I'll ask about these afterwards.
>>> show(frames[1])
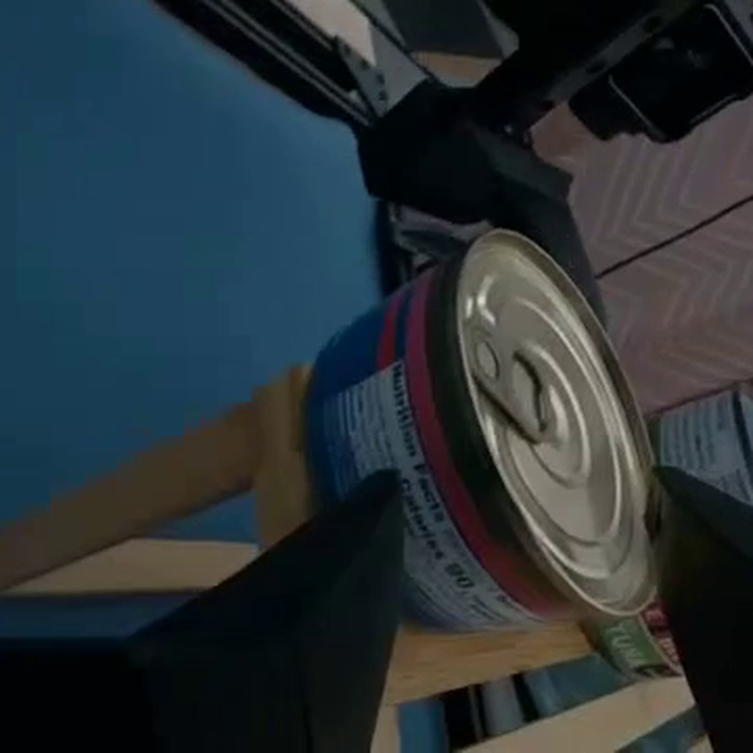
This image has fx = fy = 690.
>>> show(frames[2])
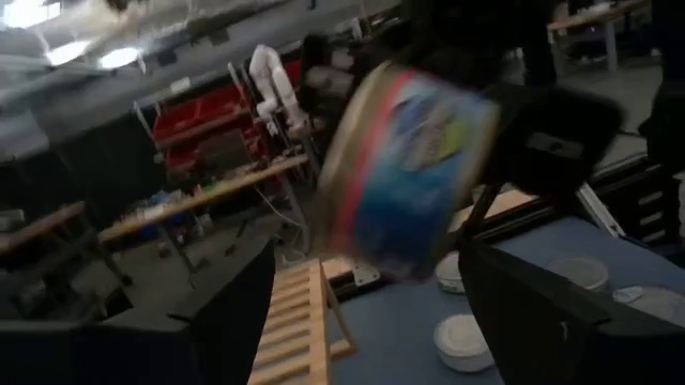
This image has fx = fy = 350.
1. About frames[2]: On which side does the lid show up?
right
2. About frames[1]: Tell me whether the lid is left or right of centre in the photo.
right
